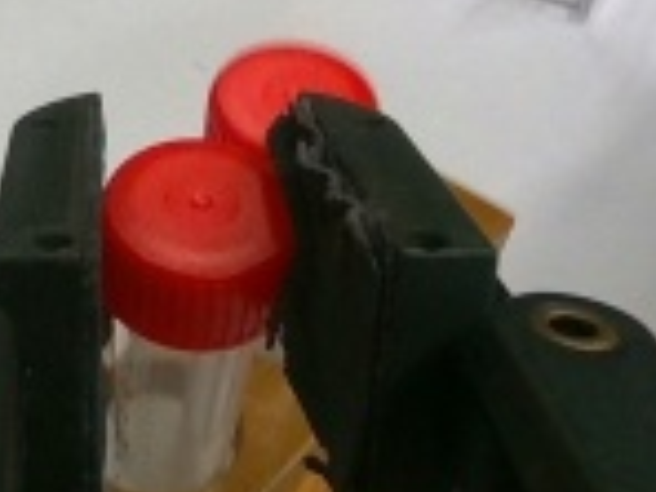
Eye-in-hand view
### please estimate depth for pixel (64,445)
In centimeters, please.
7.7

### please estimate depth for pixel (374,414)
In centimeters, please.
8.0

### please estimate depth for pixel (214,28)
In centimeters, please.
35.0

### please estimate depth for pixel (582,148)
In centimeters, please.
33.8

